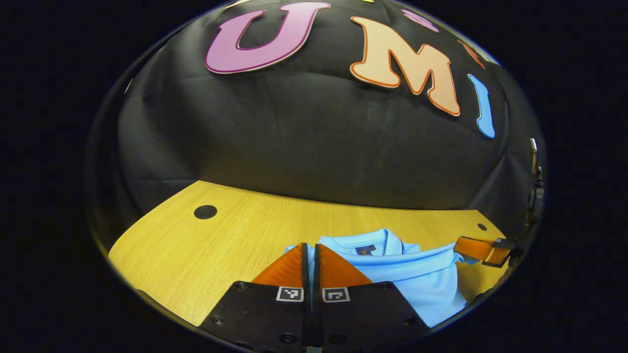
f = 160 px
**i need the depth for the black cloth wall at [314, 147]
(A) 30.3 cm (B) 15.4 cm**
A

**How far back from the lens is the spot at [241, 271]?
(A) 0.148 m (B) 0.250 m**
A

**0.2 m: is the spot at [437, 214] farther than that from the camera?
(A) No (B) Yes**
B

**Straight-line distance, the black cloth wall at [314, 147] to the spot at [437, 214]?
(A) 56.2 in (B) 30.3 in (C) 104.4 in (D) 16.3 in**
D

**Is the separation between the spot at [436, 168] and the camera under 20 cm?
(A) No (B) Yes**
A

